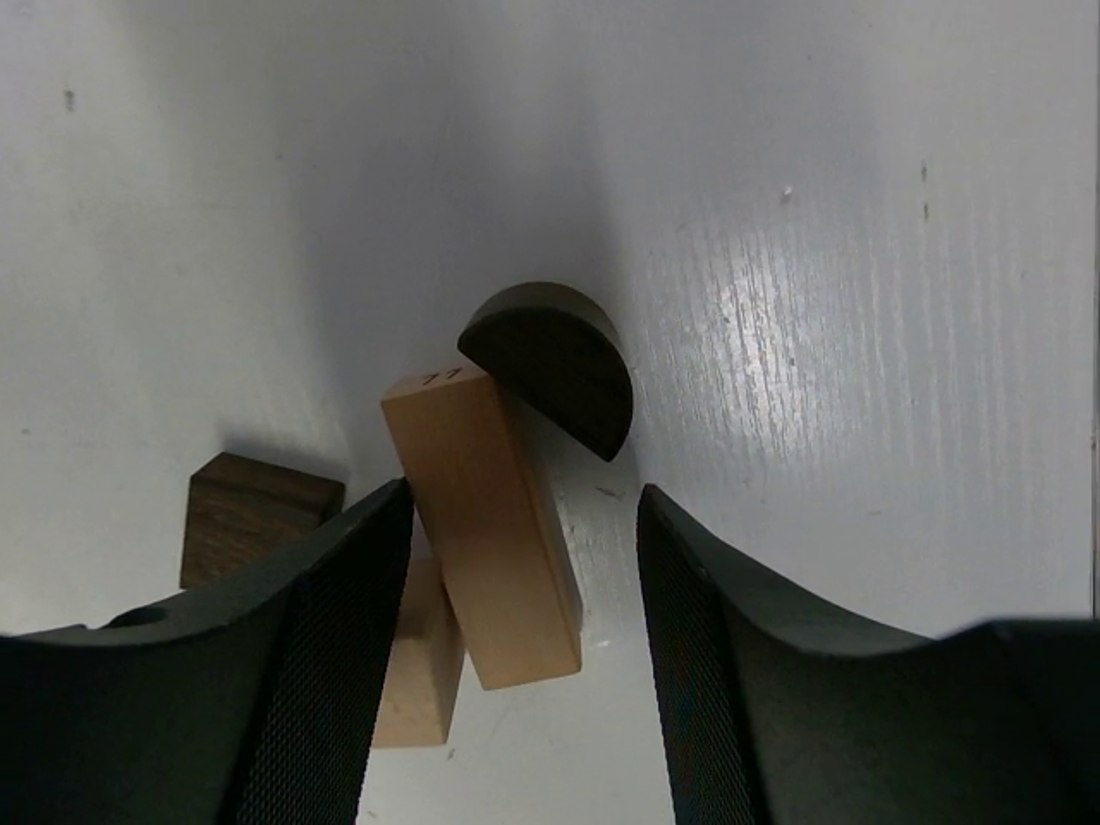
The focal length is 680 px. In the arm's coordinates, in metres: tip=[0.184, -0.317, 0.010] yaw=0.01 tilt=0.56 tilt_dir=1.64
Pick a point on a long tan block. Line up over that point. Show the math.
Long tan block: at (494, 537)
Going straight down, the gripper lands at: (520, 496)
Offset right in the image ~ -0.004 m
Offset up in the image ~ -0.004 m
Image right, in the arm's axes = (cos(yaw), sin(yaw)) = (cos(0.01), sin(0.01)) = (1.000, 0.010)
Image up, in the arm's axes = (-sin(yaw), cos(yaw)) = (-0.010, 1.000)
Move = offset right * image right + offset up * image up = -0.004 * (1.000, 0.010) + (-0.004) * (-0.010, 1.000) = (-0.004, -0.004) m
New position = tip + move = (0.184, -0.317) + (-0.004, -0.004) = (0.180, -0.321) m
Distance to move = sqrt((-0.004)**2 + (-0.004)**2) = 0.006 m
Lined up to begin with (within 0.02 m)? 0.006 < 0.02, so yes
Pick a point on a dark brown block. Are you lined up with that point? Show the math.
Dark brown block: at (250, 506)
Going straight down, the gripper lands at: (520, 496)
Offset right in the image ~ -0.058 m
Offset up in the image ~ 0.000 m
Image right, in the arm's axes = (cos(yaw), sin(yaw)) = (cos(0.01), sin(0.01)) = (1.000, 0.010)
Image up, in the arm's axes = (-sin(yaw), cos(yaw)) = (-0.010, 1.000)
Move = offset right * image right + offset up * image up = -0.058 * (1.000, 0.010) + 0.000 * (-0.010, 1.000) = (-0.058, -0.001) m
New position = tip + move = (0.184, -0.317) + (-0.058, -0.001) = (0.126, -0.318) m
Distance to move = sqrt((-0.058)**2 + (-0.001)**2) = 0.058 m
Lined up (within 0.02 m)? 0.058 >= 0.02, so no
